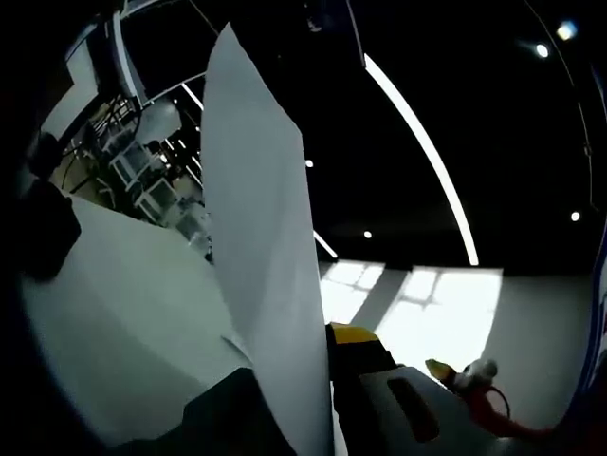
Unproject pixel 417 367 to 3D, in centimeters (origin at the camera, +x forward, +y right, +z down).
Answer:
(186.6, 122.0, 175.7)

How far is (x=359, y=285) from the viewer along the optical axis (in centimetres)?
392.6

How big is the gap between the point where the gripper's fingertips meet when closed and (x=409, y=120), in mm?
1790

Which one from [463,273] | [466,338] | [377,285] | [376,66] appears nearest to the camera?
[376,66]

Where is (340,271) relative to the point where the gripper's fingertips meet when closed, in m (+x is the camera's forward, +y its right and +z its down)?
(4.604, 0.470, 0.977)

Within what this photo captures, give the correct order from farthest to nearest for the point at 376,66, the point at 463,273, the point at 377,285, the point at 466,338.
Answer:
the point at 377,285
the point at 463,273
the point at 466,338
the point at 376,66

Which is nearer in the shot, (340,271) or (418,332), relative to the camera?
(418,332)

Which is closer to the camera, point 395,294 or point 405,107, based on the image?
point 405,107

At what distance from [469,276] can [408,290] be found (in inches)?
42.02

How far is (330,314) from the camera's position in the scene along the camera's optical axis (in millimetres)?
3777

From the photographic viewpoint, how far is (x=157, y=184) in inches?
70.37

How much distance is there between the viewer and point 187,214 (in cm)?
208.2

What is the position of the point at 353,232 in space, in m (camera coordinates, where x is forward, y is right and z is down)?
(4.101, 0.656, 0.080)

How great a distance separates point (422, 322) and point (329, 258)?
3.459 meters

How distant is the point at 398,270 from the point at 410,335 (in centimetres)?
136.6

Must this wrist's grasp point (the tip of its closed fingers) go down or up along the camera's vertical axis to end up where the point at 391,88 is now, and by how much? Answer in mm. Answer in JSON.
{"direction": "up", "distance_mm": 1198}

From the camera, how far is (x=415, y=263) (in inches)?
128.77

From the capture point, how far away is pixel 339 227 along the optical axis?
14.033ft

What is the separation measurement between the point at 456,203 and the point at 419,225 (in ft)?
4.058

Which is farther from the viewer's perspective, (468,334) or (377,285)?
(377,285)

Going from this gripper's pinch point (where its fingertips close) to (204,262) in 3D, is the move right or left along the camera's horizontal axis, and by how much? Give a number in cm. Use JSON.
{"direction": "left", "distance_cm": 54.9}

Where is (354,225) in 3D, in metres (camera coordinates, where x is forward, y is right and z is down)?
(3.913, 0.644, -0.054)

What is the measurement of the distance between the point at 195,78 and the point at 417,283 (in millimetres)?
5797

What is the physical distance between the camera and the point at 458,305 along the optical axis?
2.110 m

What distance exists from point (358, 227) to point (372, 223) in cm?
36.5

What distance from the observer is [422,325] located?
2317 millimetres

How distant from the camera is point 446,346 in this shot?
5.956 feet
